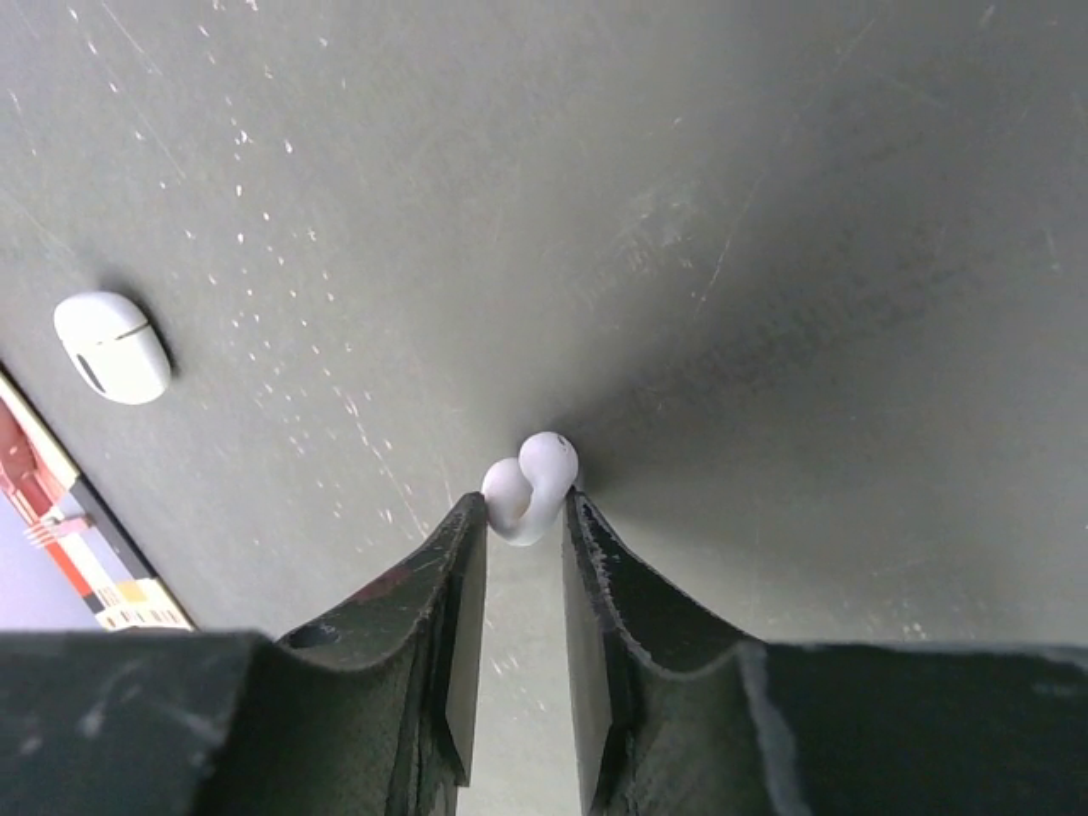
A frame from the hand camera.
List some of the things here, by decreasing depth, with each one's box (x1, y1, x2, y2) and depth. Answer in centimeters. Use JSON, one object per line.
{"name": "colorful striped box", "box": [0, 372, 194, 631], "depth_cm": 61.1}
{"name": "white computer mouse", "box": [54, 292, 170, 405], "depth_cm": 24.4}

